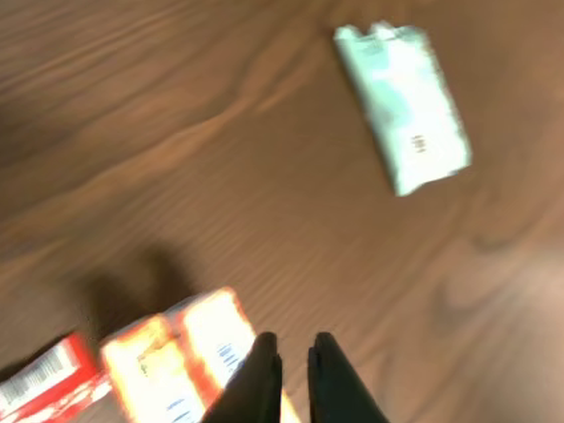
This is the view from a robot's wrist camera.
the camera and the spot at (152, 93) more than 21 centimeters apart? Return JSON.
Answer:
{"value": true}
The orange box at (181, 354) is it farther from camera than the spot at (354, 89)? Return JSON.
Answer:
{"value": false}
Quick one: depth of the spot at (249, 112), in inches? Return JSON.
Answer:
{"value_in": 11.4}
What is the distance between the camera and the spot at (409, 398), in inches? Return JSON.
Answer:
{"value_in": 11.4}
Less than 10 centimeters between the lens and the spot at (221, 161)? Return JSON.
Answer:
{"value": false}
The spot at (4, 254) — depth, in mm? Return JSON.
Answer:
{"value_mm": 209}
